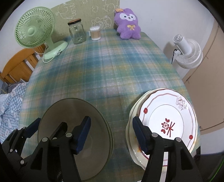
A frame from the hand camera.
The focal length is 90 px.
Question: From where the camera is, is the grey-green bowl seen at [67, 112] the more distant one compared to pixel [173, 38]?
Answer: no

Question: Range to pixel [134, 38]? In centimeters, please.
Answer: 38.6 cm

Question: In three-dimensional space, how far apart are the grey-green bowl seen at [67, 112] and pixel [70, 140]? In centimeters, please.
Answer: 7.4 cm

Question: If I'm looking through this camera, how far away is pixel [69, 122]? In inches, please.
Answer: 5.4 in

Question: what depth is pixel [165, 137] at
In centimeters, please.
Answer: 15.3 cm

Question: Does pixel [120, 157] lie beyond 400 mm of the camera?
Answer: no

